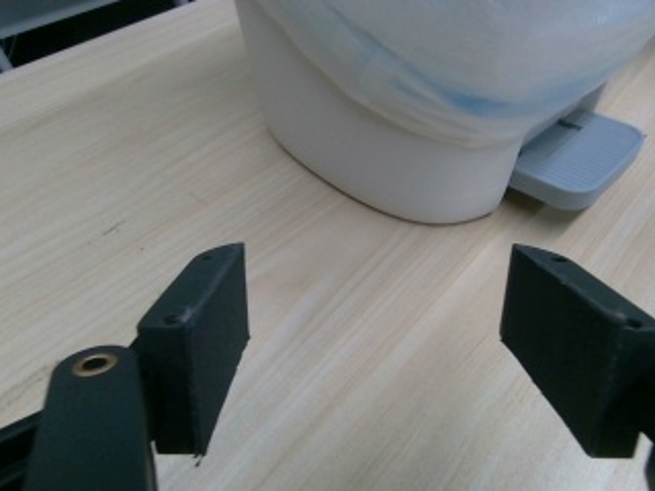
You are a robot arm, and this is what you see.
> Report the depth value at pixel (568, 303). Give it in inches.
Around 3.2 inches
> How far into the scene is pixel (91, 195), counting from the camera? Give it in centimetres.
Around 26.1 centimetres
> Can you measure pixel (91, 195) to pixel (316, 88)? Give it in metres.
Around 0.151 metres
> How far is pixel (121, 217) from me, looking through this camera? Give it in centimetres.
Around 24.6 centimetres
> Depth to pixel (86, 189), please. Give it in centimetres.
Around 26.5 centimetres
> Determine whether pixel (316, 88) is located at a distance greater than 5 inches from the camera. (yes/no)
Yes
